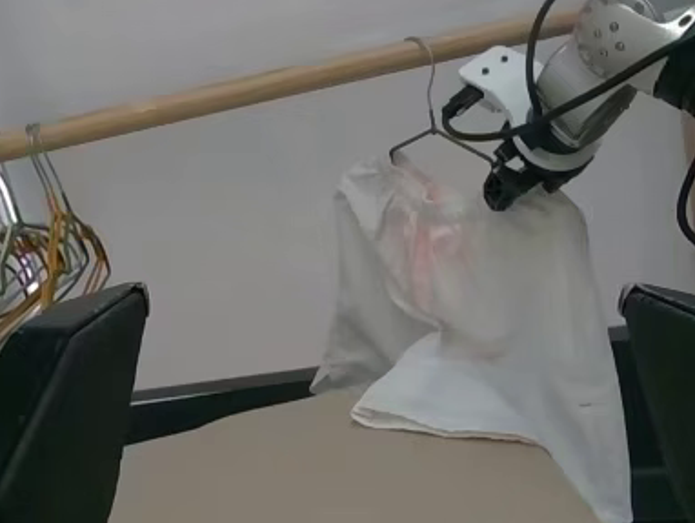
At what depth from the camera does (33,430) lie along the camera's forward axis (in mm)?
65

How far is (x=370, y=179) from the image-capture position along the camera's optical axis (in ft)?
2.48

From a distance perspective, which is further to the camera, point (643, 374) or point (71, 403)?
point (643, 374)

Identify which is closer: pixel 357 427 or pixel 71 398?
pixel 71 398

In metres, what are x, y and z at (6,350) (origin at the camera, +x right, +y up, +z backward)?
(-0.036, -0.009, -0.074)

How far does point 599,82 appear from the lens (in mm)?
458

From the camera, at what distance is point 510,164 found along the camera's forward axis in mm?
555

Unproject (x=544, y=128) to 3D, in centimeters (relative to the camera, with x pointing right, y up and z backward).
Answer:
(13.7, 9.2, -50.5)

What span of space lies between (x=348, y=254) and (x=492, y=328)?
0.19 metres

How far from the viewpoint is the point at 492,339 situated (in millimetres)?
670

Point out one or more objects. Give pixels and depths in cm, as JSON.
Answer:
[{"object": "wooden rail", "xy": [279, 90], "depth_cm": 69.5}, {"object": "shorts", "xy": [473, 317], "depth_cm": 69.0}]

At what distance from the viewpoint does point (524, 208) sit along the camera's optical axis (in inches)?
24.67

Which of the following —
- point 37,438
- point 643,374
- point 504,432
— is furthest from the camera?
point 504,432

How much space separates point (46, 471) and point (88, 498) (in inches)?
0.43

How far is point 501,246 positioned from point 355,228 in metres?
0.18

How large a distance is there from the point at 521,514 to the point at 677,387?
40.0 centimetres

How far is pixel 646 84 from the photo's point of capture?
43.4 cm

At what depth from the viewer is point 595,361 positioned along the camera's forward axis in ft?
1.97
